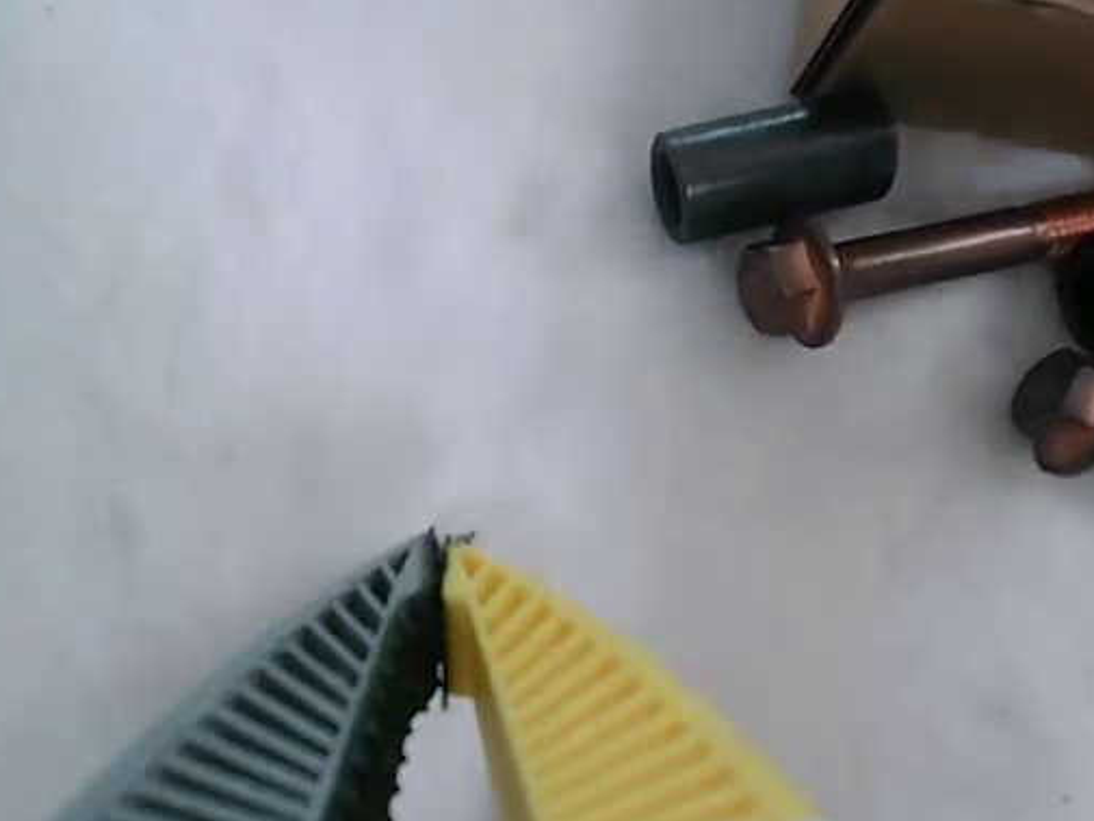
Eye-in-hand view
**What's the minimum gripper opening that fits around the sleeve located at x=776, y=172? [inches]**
0.7

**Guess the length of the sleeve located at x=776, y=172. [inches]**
1.5

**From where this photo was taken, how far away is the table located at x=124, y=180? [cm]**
16.3

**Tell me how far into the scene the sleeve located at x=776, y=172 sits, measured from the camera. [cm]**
14.9

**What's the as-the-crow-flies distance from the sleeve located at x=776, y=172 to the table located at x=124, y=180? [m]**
0.105

